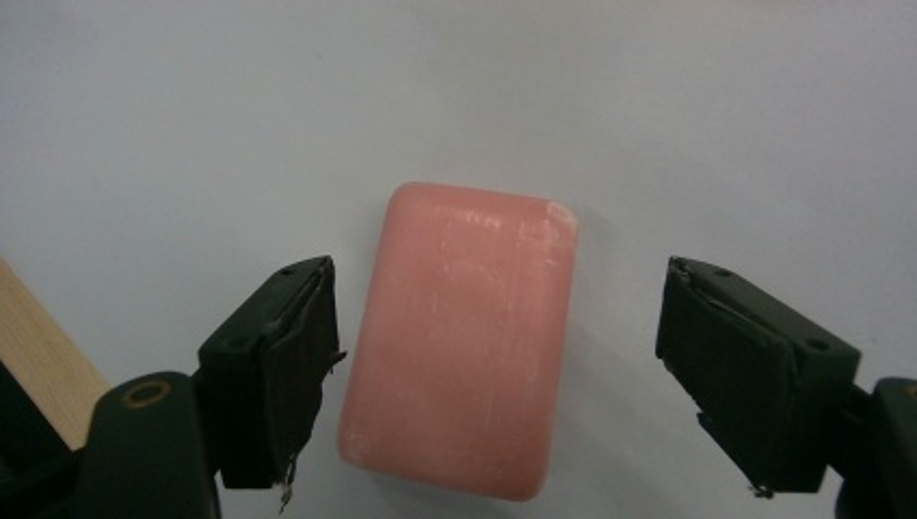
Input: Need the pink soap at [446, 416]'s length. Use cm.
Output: 7.3
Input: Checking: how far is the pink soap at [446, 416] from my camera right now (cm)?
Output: 11.0
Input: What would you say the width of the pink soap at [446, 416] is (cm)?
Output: 5.0
